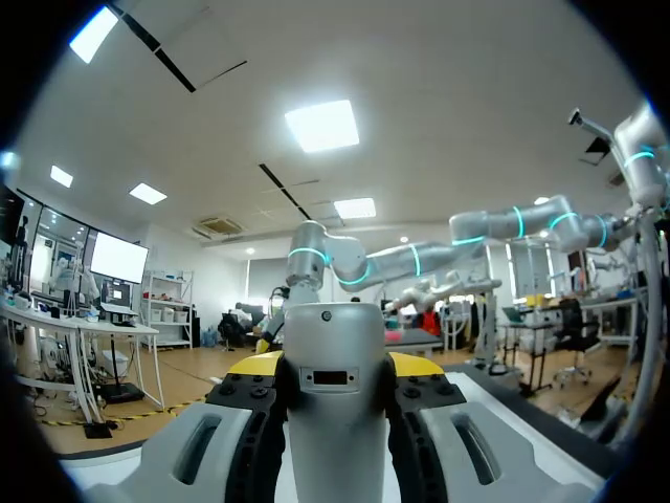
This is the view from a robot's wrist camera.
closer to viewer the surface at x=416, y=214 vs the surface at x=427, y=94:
surface at x=427, y=94
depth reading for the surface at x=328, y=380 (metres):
0.08
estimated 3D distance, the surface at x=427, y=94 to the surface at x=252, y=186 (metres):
2.45
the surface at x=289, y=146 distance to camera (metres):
2.12
